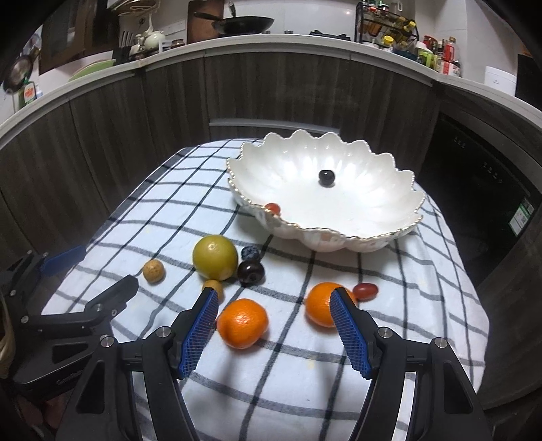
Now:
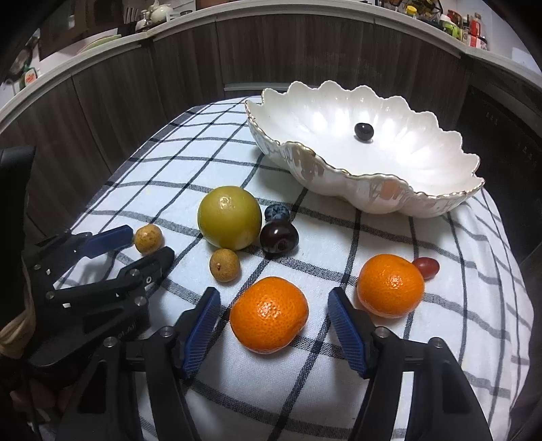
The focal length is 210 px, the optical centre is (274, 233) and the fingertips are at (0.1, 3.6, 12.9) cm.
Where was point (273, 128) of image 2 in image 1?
[249, 180]
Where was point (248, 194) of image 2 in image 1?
[228, 240]
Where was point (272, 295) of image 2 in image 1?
[244, 309]
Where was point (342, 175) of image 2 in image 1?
[293, 228]
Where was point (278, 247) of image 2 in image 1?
[250, 278]
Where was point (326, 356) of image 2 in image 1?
[284, 353]
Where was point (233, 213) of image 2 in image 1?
[218, 255]
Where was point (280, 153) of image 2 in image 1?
[250, 208]
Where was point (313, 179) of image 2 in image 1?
[274, 229]
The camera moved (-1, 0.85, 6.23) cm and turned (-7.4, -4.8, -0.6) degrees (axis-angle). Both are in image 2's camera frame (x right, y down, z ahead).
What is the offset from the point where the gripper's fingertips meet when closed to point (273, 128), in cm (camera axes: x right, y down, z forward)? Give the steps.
In image 1: (249, 180)
Lens distortion: too large to triangulate
Depth ≈ 23.0 cm
Right of the camera ≈ -0.2 cm
Down from the camera ≈ -12.6 cm
Offset = (right, down, depth) - fingertips = (-0.2, -12.6, 23.0) - (0.1, 3.6, 12.9) = (-0.3, -16.2, 10.1) cm
Would the fingertips close on that exact spot? no
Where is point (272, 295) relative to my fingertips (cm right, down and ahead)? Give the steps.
In image 1: (244, 309)
Lens distortion: too large to triangulate
Depth ≈ 9.9 cm
Right of the camera = (x - centre x) · depth / focal length = (272 - 274) · 9.9 / 210 = -0.1 cm
Down from the camera = (y - centre y) · depth / focal length = (295 - 233) · 9.9 / 210 = 2.9 cm
Offset = (right, down, depth) - fingertips = (-0.1, 2.9, 9.9) - (0.1, 3.6, 12.9) = (-0.2, -0.7, -3.0) cm
Would the fingertips close on that exact spot? maybe
